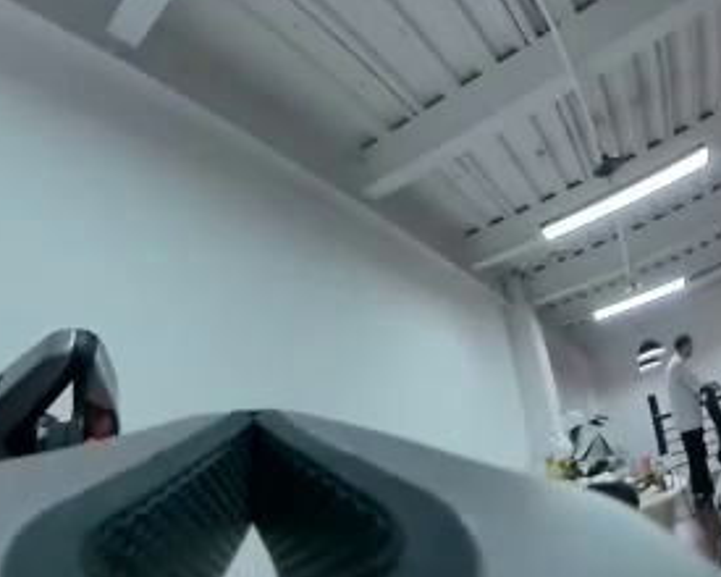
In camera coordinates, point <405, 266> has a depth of 3.02 m.
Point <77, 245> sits 1.09 m from the camera.
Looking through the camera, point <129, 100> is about 1.37 m away.
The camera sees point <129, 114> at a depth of 1.36 m.
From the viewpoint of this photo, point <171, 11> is 1.41 m away.
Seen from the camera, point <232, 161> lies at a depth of 1.81 m.
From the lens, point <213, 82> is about 1.66 m away.
